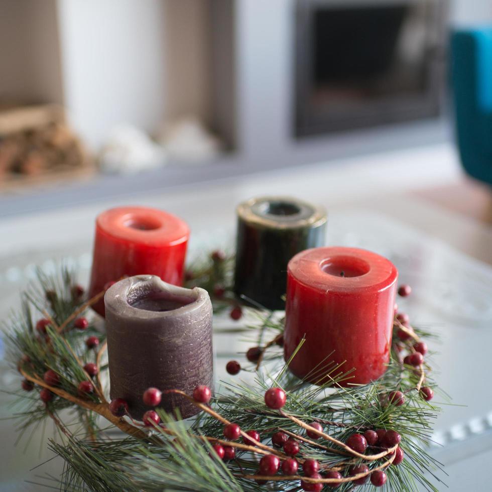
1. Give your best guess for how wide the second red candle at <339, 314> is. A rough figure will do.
Maybe 69 mm.
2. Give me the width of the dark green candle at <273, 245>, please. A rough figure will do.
Best guess: 65 mm.
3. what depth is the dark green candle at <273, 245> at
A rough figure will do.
Looks like 725 mm.
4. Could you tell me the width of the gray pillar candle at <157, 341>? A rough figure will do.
My estimate is 63 mm.
